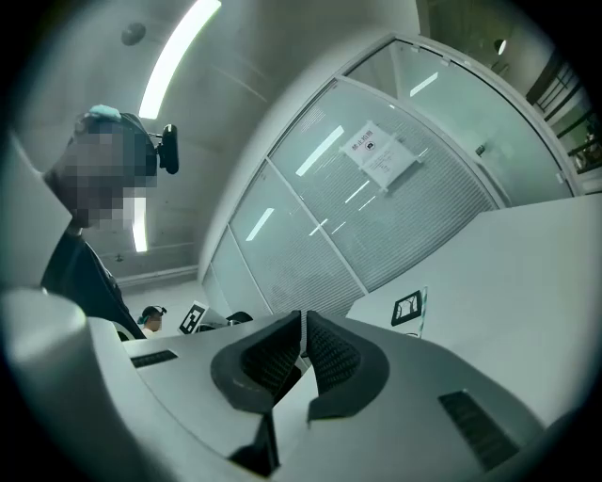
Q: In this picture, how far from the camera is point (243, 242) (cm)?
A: about 177.0 cm
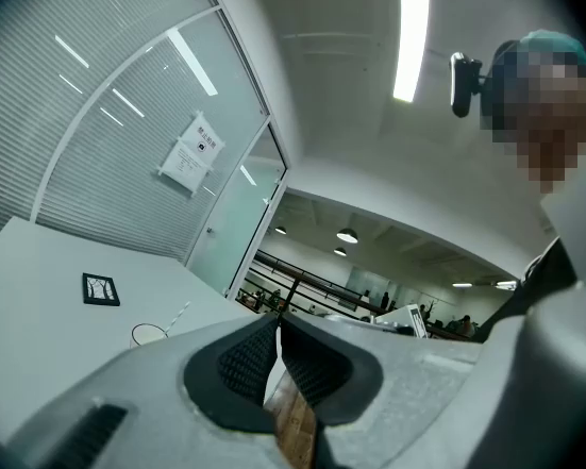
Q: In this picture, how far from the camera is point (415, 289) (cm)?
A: about 517.3 cm
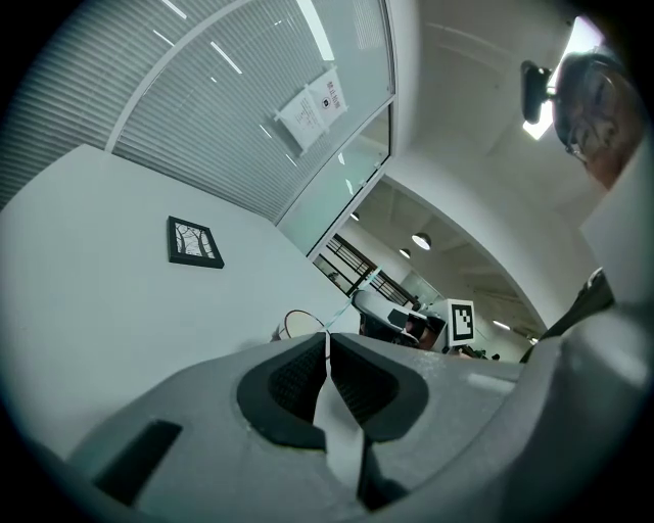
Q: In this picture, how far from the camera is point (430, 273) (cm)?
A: about 527.3 cm
